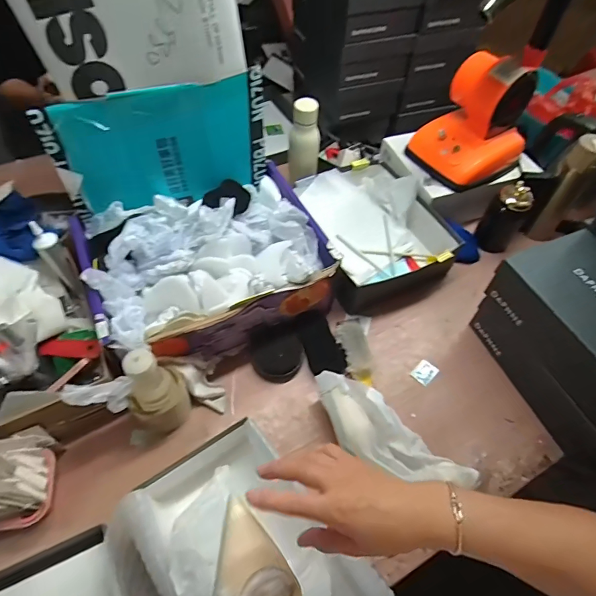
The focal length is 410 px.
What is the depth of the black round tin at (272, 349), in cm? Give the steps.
Opposite edges: (277, 324), (276, 383)
Actual size: about 10.6 cm
Size in pixels = sqrt((277 - 276)^2 + (383 - 324)^2) = 59 px
Distance = focal length * actual size / size in pixels = 410 * 10.6 / 59 = 73.7 cm
